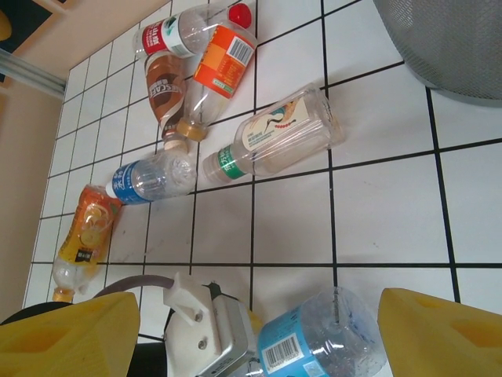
(1) If y counts upward from the bottom of the image, does min(y of the red cap at column 240, row 15, y of the blue label at column 126, row 184) equal the y of the red cap at column 240, row 15?
Solution: No.
(2) If a person looks straight into the lens, is the blue label at column 126, row 184 on their left side relative to the red cap at column 240, row 15?
Solution: No.
(3) Which would survive longer if the image were gradually cropped from the left: the blue label at column 126, row 184 or the red cap at column 240, row 15?
Solution: The red cap.
